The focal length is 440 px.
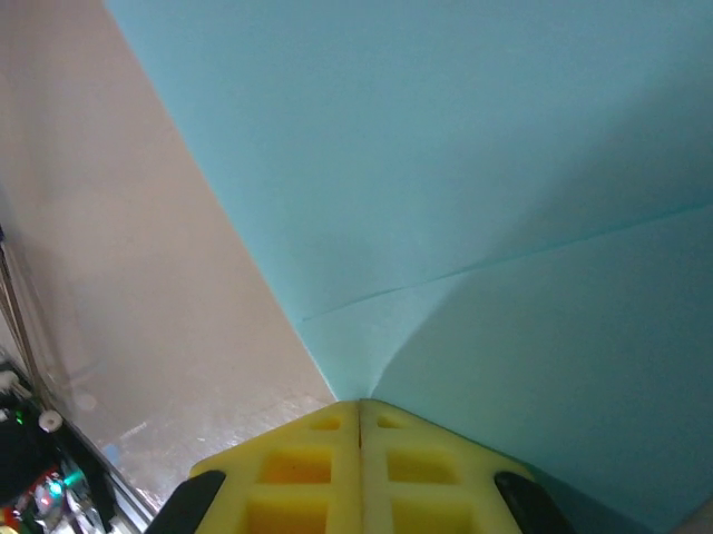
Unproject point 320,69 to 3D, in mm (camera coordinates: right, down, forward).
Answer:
(-6, -33, 72)

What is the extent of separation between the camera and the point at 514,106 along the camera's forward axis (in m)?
0.055

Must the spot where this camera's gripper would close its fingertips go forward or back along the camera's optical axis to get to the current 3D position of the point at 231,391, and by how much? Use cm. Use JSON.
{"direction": "forward", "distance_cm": 3.8}

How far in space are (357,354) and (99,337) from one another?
160 mm

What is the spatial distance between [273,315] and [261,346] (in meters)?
0.013

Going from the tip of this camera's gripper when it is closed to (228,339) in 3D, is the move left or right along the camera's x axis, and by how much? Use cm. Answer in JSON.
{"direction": "left", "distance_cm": 3.6}

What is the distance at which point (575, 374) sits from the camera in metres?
0.062

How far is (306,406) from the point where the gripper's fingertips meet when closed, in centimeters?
1.9

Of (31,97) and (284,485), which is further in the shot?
(31,97)

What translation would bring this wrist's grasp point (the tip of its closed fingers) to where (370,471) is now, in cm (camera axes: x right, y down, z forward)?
(0.1, -0.4, -3.0)

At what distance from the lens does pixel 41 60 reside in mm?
141

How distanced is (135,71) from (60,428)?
1.017 feet

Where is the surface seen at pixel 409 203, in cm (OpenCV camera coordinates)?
(0.9, -1.0, 7.0)

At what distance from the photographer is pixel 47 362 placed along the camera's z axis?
29.2cm

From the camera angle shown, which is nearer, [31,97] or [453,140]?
[453,140]

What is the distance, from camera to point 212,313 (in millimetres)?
123

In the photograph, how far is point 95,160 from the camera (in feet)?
0.459

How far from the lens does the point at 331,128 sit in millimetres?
75

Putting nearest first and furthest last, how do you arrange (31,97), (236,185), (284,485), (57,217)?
(284,485), (236,185), (31,97), (57,217)

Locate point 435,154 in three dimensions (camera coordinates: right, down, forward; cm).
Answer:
(1.2, -1.7, 6.4)

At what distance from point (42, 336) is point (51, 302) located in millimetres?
59

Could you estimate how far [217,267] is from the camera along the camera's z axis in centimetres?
11.3

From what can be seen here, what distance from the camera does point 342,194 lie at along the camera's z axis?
0.257 ft

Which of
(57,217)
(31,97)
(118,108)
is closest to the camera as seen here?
(118,108)

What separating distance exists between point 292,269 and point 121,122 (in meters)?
0.071

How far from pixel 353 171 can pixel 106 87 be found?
8.8cm
